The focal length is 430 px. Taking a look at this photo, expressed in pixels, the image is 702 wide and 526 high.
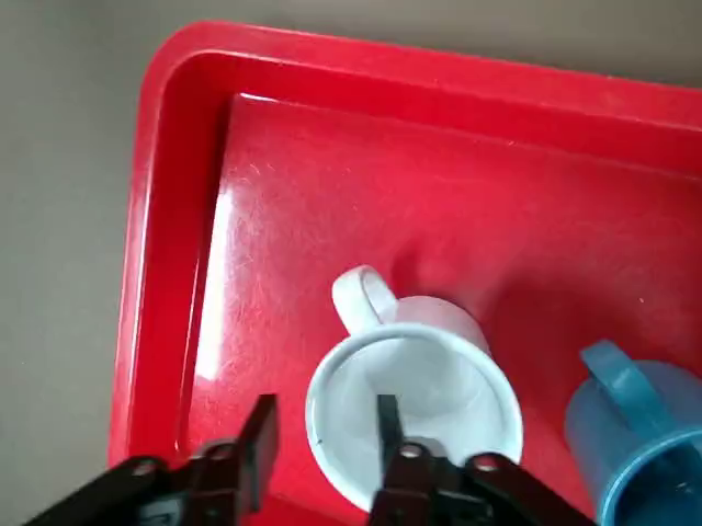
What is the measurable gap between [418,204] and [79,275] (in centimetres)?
20.9

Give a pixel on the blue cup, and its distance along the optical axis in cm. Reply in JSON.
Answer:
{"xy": [637, 438], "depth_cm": 13.8}

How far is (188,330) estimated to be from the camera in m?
0.24

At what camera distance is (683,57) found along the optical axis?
0.17 meters

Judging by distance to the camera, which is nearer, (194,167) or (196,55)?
(196,55)

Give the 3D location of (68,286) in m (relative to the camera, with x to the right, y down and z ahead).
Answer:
(-0.176, 0.013, 0.261)

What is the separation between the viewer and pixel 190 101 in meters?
0.20

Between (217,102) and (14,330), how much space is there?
0.685ft

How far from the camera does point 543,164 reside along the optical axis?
0.19 metres

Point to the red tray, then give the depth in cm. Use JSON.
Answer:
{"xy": [329, 175], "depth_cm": 21.1}

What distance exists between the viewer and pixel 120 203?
243 mm

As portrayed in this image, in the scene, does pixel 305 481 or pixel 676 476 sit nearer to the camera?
pixel 676 476

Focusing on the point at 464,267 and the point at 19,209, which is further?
the point at 19,209

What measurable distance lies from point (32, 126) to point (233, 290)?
157 millimetres

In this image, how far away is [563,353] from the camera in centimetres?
19.8

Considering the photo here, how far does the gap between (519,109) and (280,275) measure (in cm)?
13.7

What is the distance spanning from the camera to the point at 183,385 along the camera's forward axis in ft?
0.81

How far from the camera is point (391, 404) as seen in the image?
5.43 inches

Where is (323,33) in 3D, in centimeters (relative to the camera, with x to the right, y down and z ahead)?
(-1.4, -11.0, 20.1)
